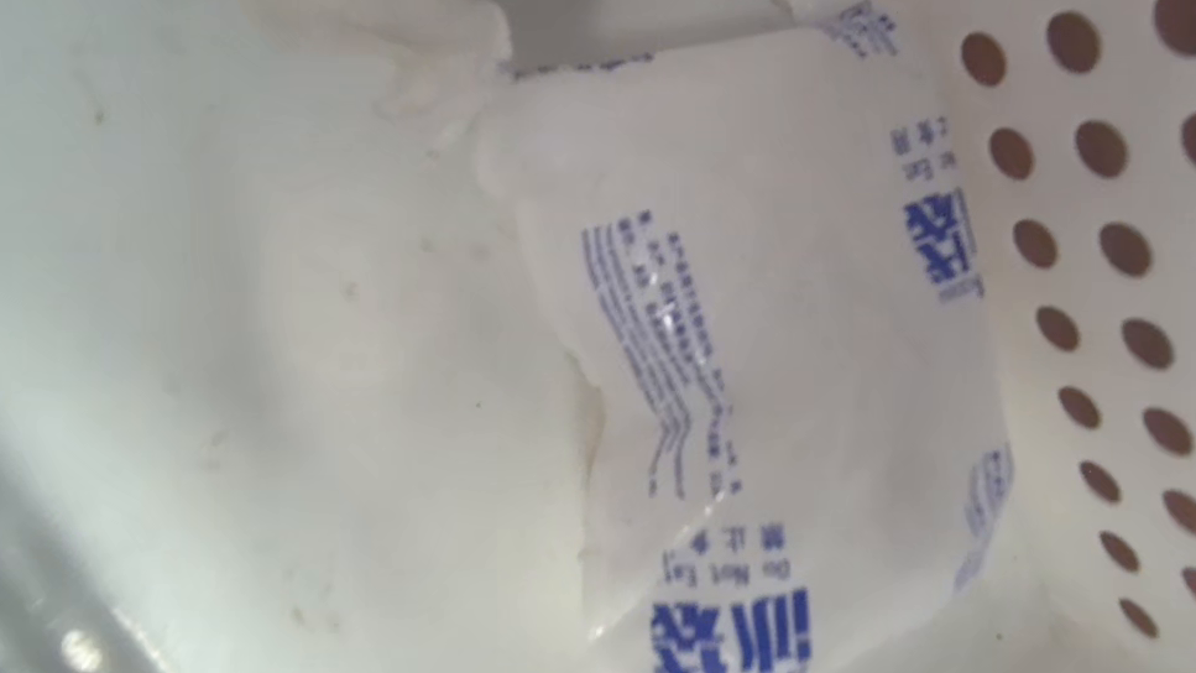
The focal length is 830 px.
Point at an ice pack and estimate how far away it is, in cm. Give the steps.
Location: (778, 427)
Edges: (691, 46), (831, 670)
Span in the image = √((831 - 691)² + (670 - 46)²) = 640 px
Real span ≈ 8.5 cm
Distance = focal length · real span / span in the image = 830 · 8.5 / 640 = 11.0 cm
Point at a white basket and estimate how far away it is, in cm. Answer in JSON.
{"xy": [1190, 271], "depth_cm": 11.2}
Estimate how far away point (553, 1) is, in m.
0.12
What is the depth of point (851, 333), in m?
0.12
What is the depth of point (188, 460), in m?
0.12
